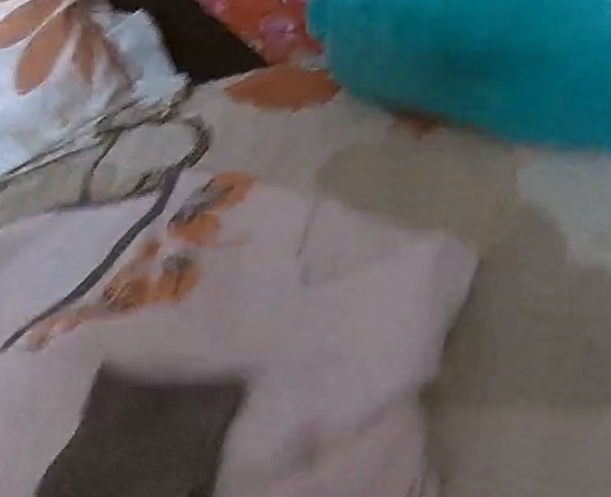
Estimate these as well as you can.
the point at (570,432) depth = 0.188 meters.
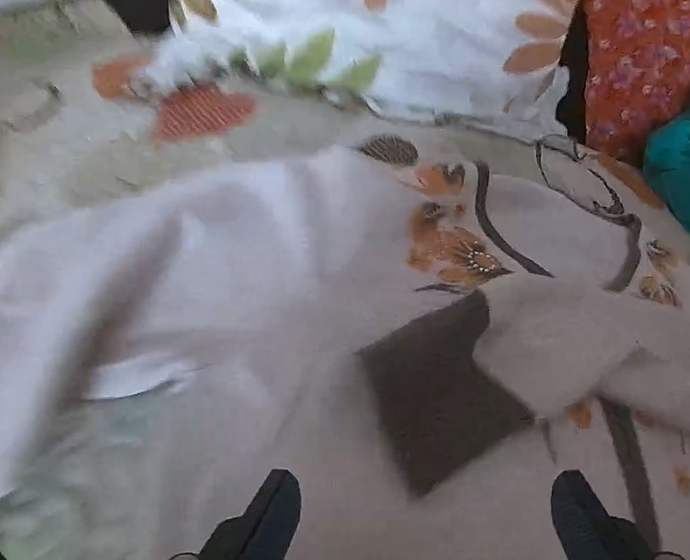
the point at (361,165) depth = 0.285 meters.
